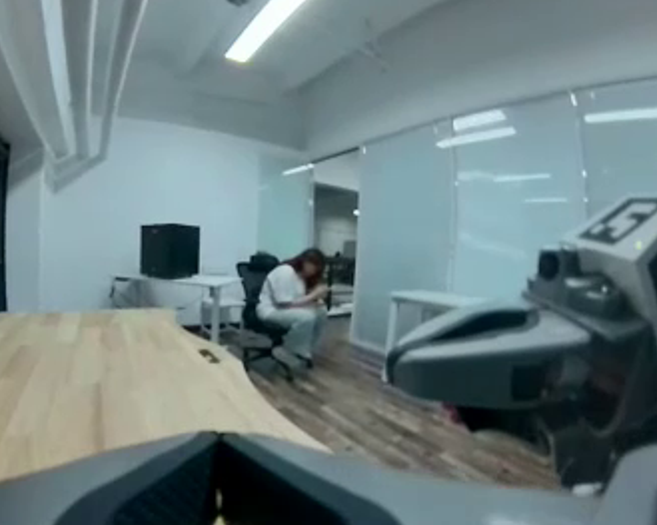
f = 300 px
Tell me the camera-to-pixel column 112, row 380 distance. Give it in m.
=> 0.48 m.
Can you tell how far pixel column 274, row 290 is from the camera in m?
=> 2.50 m.
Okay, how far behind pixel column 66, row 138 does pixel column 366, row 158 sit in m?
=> 1.93 m.
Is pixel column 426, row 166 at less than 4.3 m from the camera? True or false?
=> True.
